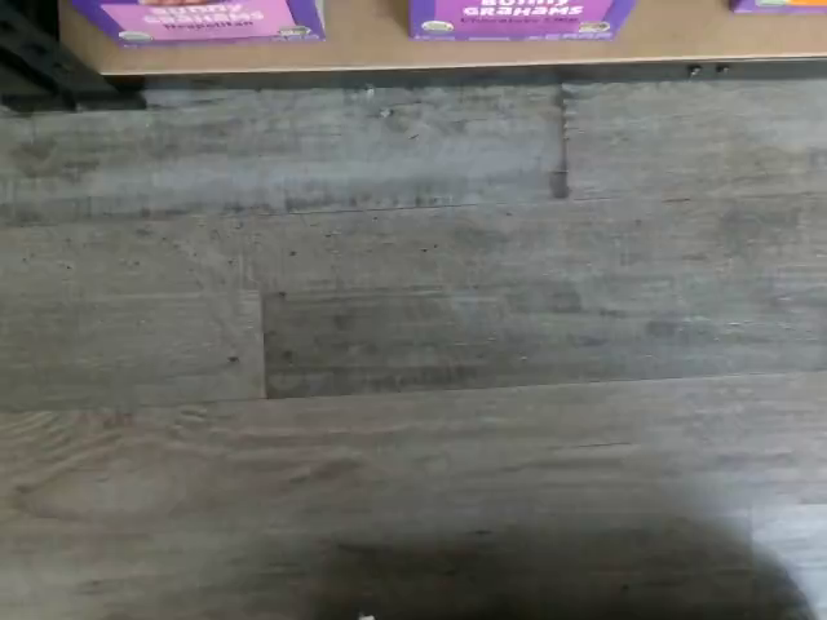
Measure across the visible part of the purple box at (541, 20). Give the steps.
Actual span ≈ 13.5 cm
Endpoints: (411, 20), (624, 20)
Span in pixels = 624 - 411 = 213 px
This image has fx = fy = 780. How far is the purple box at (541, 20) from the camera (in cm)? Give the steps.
Depth = focal length · actual span / span in pixels = 780 · 13.5 / 213 = 49.4 cm
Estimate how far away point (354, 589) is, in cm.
60.1
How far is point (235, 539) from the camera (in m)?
0.602
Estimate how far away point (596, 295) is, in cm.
60.2
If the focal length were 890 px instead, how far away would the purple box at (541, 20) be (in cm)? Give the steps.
Depth = focal length · actual span / span in pixels = 890 · 13.5 / 213 = 56.4 cm
